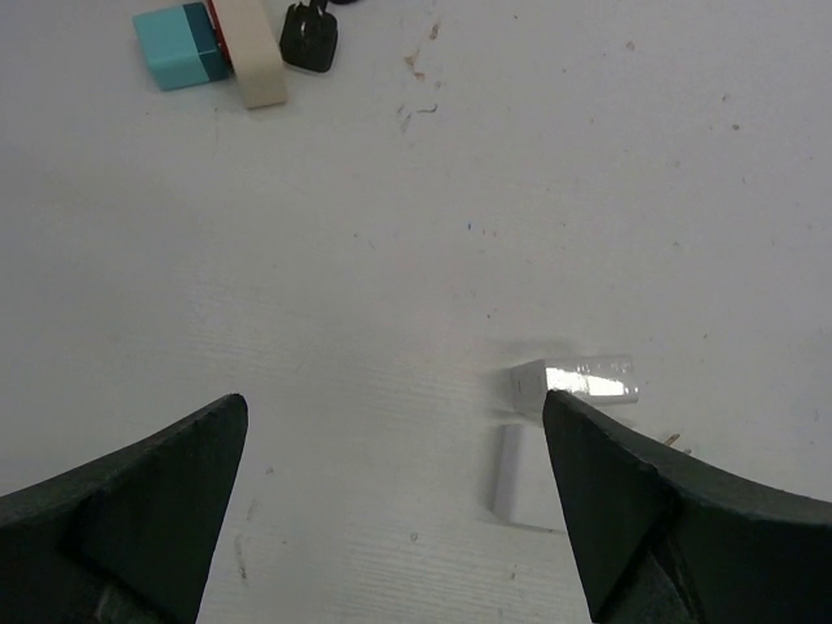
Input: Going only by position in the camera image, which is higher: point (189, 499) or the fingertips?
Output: the fingertips
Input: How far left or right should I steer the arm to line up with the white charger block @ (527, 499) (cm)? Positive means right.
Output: 6.6
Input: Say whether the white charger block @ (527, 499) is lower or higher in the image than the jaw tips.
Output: lower
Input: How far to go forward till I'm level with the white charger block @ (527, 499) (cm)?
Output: 3.1
